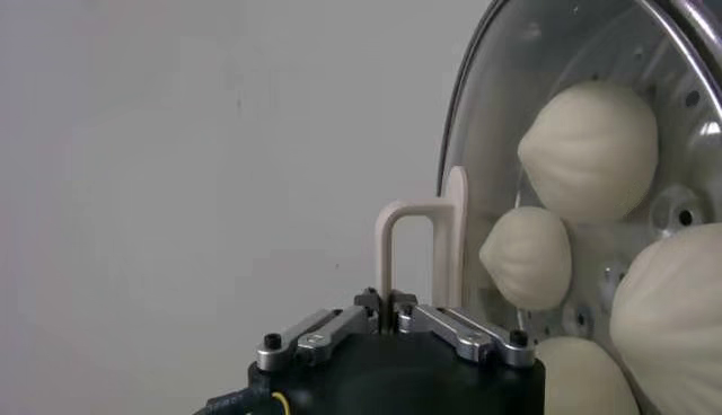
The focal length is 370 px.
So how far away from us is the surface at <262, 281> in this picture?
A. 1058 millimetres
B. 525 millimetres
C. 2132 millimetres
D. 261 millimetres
B
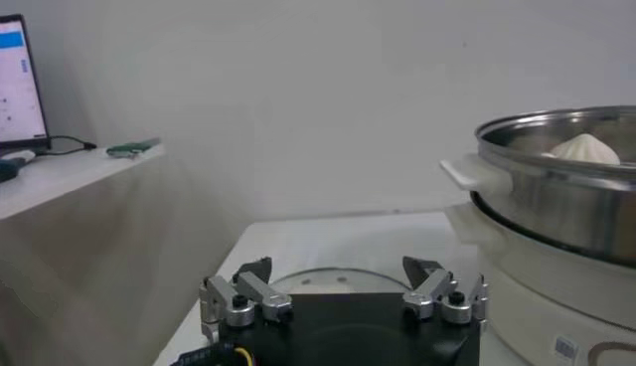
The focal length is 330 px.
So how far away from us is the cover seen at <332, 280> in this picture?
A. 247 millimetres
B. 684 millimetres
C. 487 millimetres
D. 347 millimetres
C
